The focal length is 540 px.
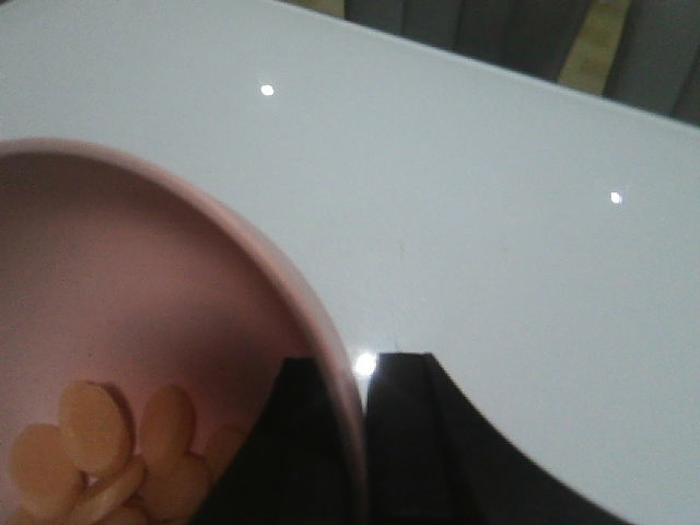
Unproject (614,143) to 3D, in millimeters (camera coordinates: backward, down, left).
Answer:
(-563, -110, -277)

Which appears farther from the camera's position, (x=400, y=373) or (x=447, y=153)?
(x=447, y=153)

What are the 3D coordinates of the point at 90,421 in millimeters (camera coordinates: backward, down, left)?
(-144, 46, 68)

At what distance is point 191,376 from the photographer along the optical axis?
14.6cm

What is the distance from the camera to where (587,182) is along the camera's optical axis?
0.521 meters

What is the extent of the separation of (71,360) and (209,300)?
0.136ft

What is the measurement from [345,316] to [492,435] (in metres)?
0.325

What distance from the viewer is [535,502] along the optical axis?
0.224 feet

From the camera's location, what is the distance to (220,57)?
0.651 metres

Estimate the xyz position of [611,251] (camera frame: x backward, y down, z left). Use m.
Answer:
(-0.462, 0.001, -0.226)

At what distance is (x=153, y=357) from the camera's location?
0.480 ft

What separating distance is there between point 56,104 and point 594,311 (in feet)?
1.838

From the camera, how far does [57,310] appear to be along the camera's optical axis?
141 mm

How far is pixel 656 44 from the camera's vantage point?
31.72 inches

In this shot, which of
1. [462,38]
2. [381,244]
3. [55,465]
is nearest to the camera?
[55,465]

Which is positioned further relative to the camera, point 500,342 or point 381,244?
point 381,244

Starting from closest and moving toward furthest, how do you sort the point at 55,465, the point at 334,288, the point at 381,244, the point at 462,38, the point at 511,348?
the point at 55,465 → the point at 511,348 → the point at 334,288 → the point at 381,244 → the point at 462,38

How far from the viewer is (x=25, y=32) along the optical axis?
2.195 ft

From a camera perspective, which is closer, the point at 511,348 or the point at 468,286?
the point at 511,348

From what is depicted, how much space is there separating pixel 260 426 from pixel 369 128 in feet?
1.658

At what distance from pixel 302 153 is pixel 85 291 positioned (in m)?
0.410

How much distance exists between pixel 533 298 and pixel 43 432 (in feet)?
1.189

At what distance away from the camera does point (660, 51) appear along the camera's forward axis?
81.4 centimetres
